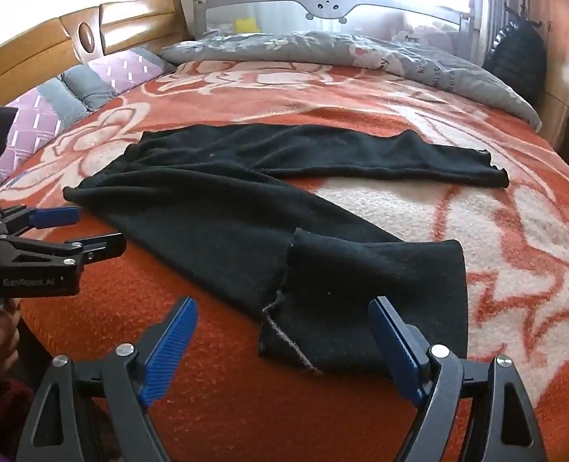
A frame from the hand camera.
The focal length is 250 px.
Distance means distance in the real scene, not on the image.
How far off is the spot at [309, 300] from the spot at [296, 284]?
Somewhere around 1.3 centimeters.

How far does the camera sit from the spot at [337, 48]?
81.5 centimeters from the camera.

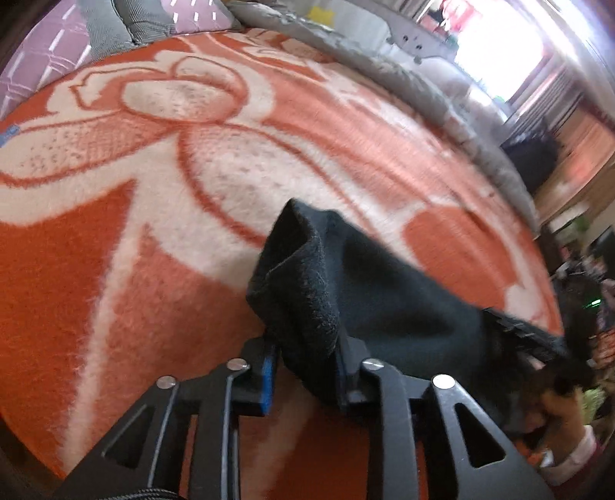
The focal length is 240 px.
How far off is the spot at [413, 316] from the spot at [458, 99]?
Somewhere around 168.5 centimeters.

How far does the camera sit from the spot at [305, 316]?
9.1 centimeters from the camera.

